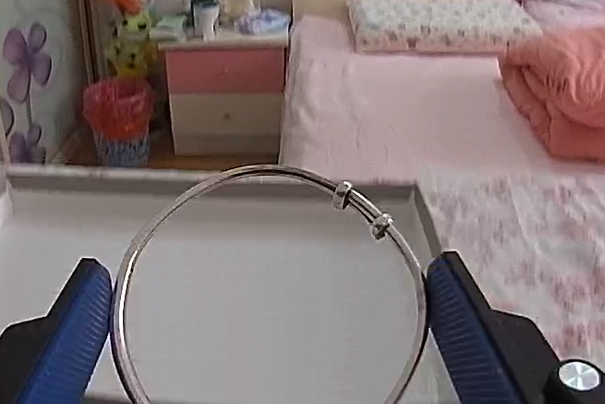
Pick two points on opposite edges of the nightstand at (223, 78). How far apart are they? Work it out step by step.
True span ~ 45.4 cm
Edges: (223, 33), (223, 153)
Span in pixels = 153 - 33 = 120 px
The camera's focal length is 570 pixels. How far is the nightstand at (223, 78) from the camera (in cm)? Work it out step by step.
Distance from the camera = focal length * true span / span in pixels = 570 * 45.4 / 120 = 215.7 cm
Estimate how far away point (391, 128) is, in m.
1.317
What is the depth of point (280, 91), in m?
2.057
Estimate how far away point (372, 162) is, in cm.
117.5
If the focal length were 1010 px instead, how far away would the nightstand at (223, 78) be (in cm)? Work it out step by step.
Distance from the camera = focal length * true span / span in pixels = 1010 * 45.4 / 120 = 382.1 cm
